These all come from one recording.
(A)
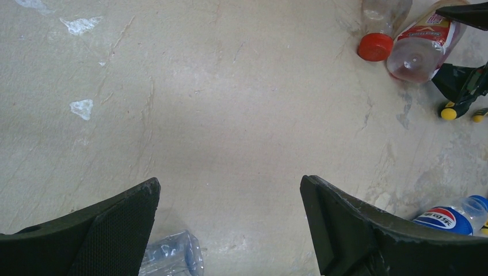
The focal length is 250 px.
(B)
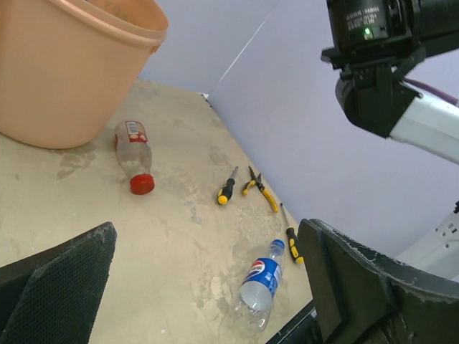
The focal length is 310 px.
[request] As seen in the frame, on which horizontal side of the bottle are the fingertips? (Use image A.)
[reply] left
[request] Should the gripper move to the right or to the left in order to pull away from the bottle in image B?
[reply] right
